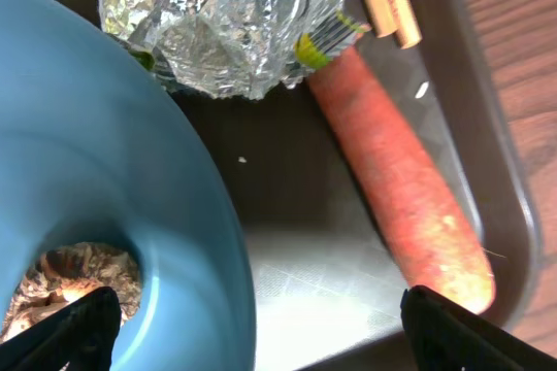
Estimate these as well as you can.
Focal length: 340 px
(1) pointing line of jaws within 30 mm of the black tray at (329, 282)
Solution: no
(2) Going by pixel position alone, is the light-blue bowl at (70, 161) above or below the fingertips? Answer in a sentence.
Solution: The light-blue bowl at (70, 161) appears above the fingertips in the picture.
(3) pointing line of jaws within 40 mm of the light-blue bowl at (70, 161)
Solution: no
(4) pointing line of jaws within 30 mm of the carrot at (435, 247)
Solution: no
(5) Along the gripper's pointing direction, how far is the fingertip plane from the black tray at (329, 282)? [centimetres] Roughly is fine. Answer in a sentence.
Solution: The remaining forward travel before the fingers are even with the black tray at (329, 282) is 4 cm.
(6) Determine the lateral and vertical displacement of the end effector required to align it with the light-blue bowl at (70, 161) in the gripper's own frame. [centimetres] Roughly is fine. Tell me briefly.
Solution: Go 8 cm to the left and 2 cm up.
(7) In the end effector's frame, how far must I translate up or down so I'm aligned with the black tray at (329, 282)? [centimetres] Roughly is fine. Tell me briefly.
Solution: The gripper should go 3 cm down.
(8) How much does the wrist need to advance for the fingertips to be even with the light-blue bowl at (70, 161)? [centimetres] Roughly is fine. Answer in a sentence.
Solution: Along the gripper's pointing direction, the light-blue bowl at (70, 161) lies ahead of the fingertips by 5 cm.
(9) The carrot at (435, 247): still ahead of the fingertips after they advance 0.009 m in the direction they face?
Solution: yes
